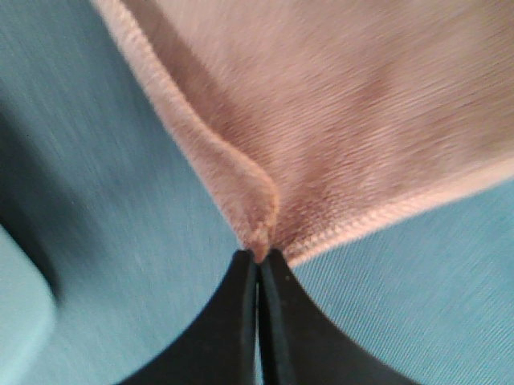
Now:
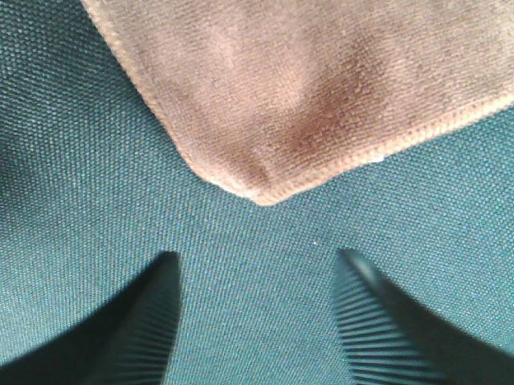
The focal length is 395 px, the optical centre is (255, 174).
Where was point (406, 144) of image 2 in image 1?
[401, 218]
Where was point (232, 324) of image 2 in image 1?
hidden
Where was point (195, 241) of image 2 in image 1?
hidden
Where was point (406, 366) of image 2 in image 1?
on the gripper
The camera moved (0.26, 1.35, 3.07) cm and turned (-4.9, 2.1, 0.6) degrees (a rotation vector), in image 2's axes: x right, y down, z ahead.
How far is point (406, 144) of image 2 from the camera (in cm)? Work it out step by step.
Match in image 1: (401, 218)
Lens distortion: small
With the camera's turn undone = (401, 218) rotated by (4.9, -2.1, -0.6) degrees = (384, 182)
Disparity in y = 182 − 144 = 38 px
Pixels from centre = 182 − 174 = 8 px
Depth = (focal length × move down − pixels from centre × move ahead) / disparity = (395 × 1.35 − 8 × 3.07) / 38 = (533.25 − 24.56) / 38 = 508.69 / 38 = 13.4 cm
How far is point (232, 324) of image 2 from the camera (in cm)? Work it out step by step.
Match in image 1: hidden, so can't triangulate
Depth ≈ 21.5 cm
